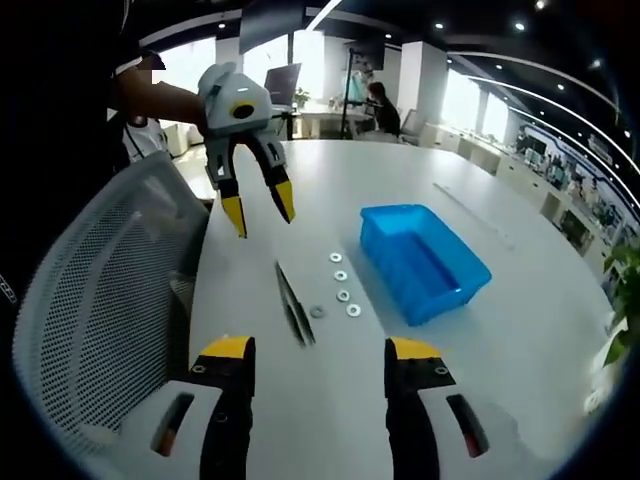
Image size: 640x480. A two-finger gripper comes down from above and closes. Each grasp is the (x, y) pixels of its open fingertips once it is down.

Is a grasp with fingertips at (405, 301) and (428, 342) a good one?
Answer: No

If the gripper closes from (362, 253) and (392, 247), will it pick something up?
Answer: Yes

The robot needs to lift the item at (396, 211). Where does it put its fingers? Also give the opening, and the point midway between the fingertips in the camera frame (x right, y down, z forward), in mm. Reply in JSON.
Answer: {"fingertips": [[443, 286], [468, 319]], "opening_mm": 52, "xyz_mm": [152, 66, 199]}

